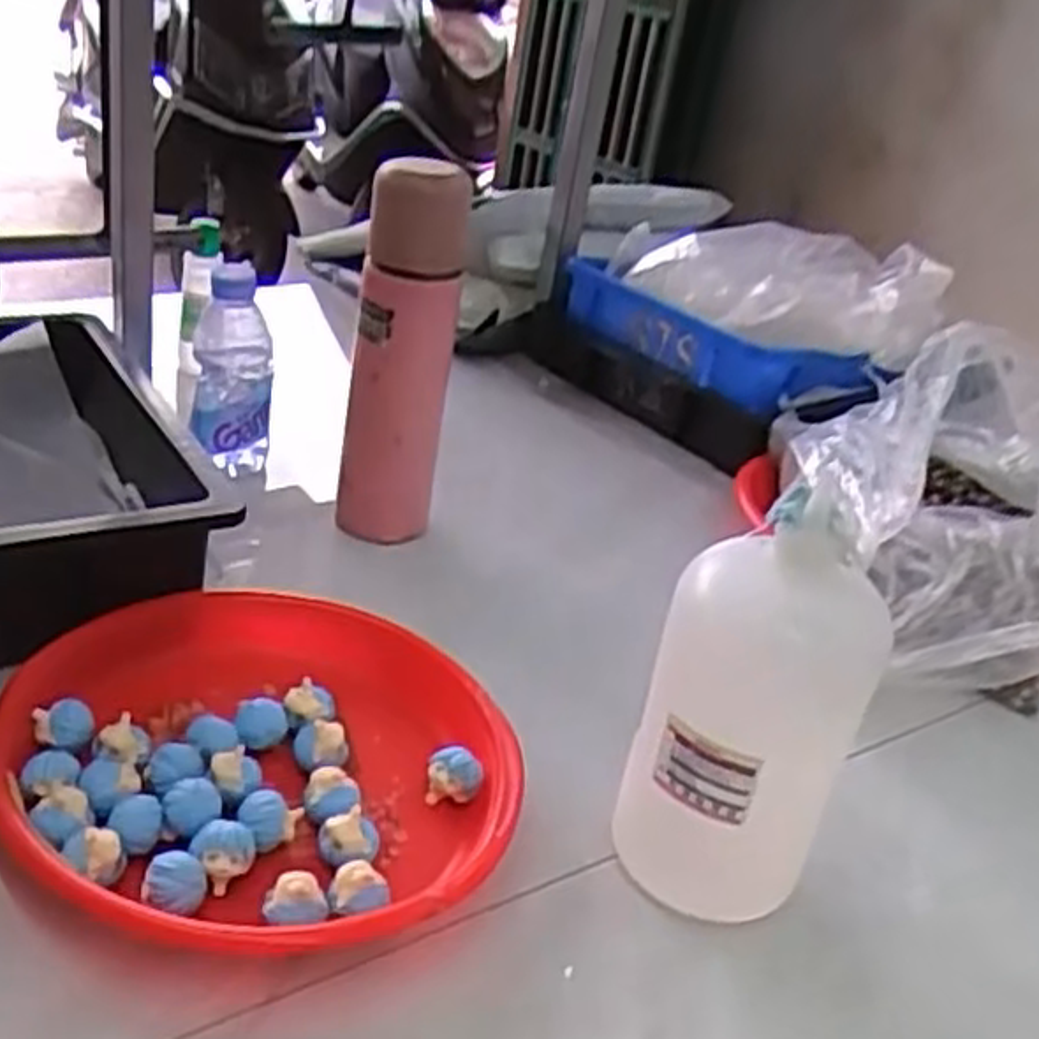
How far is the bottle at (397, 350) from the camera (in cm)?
77.8
